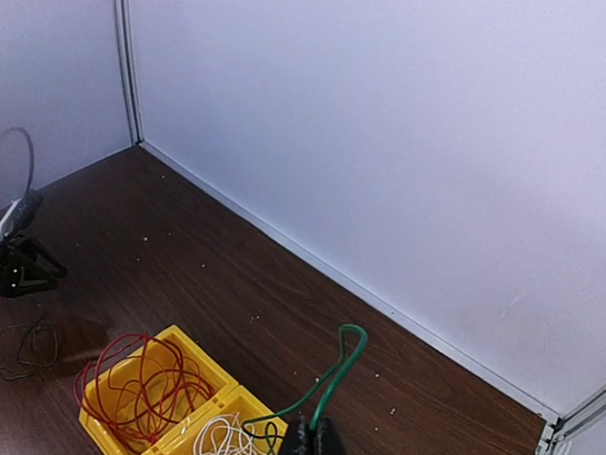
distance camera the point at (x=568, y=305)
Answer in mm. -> 388
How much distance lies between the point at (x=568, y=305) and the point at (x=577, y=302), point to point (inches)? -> 0.5
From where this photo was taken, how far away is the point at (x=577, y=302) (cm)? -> 37.8
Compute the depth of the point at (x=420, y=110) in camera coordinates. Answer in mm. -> 426
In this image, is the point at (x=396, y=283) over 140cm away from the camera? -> No.
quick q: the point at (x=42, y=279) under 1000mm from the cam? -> Yes.
